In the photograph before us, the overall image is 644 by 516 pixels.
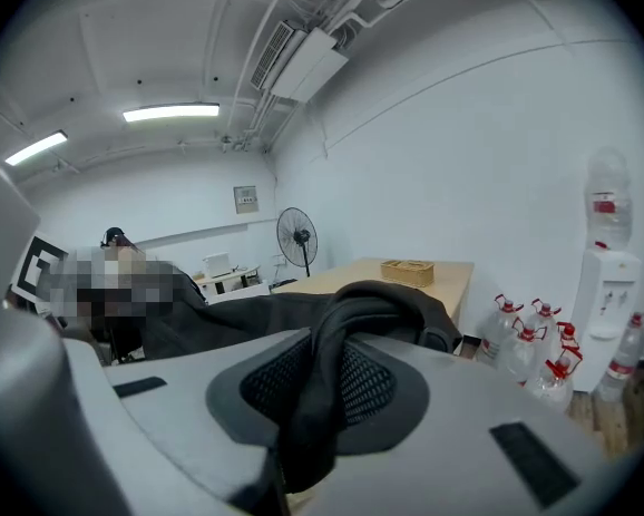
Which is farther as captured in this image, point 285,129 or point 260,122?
point 285,129

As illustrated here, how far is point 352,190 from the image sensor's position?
1.86 meters

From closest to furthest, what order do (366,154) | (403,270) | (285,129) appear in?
(403,270), (366,154), (285,129)

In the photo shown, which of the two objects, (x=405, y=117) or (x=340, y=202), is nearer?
(x=405, y=117)

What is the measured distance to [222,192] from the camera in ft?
9.64

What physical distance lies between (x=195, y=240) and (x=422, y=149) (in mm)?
3745

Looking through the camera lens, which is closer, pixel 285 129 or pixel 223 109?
pixel 223 109

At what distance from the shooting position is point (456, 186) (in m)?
1.02

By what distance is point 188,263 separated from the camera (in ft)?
9.17

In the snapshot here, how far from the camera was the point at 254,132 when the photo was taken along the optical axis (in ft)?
8.35

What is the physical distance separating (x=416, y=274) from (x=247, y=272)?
1.86 m

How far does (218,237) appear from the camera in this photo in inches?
120.57

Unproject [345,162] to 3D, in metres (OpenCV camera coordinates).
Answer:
(0.286, -1.127, 1.815)

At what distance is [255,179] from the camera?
3.28 m

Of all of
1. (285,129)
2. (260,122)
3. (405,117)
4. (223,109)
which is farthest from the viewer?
(285,129)

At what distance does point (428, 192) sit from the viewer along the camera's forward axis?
1.21 m

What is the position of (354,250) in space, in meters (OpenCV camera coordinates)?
(0.411, -0.097, 2.091)

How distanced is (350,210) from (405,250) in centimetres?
80.8

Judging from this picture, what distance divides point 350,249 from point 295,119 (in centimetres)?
232.0

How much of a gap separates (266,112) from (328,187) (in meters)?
1.70

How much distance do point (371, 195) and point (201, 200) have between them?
3077 mm

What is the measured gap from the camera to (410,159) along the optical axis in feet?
4.07

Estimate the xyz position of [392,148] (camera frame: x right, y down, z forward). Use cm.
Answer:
(66.1, -100.4, 133.0)
